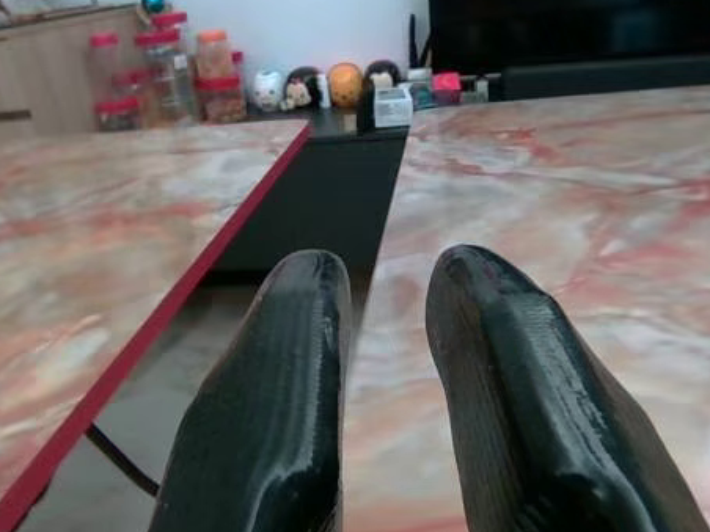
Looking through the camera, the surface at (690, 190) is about 54.6 centimeters away.
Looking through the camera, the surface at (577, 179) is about 60.4 centimeters away.
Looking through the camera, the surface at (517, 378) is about 6.7 centimeters away.
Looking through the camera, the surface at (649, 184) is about 57.3 centimeters away.
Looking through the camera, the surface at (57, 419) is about 36.3 centimeters away.
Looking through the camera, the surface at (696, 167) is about 59.6 centimeters away.
